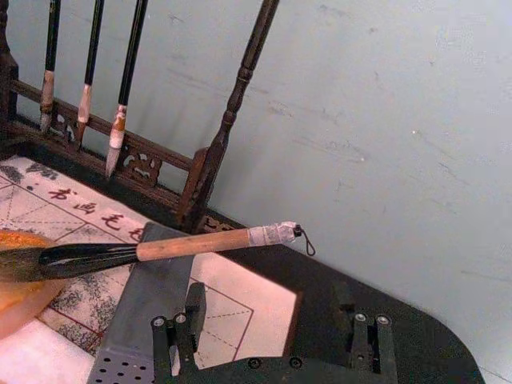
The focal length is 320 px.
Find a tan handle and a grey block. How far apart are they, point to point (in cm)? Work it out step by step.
Tan handle: at (278, 234), depth ≈ 21.2 cm
Grey block: at (157, 284), depth ≈ 22.5 cm
Difference in the image plane ≈ 9.3 cm
Depth difference = 22.5 − 21.2 = 1.3 cm
Straight-line distance = √(difference in the image plane² + depth difference²) = √(9.3² + 1.3²) = 9.4 cm
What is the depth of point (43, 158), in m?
0.411
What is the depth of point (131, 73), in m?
0.287
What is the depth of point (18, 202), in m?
0.330
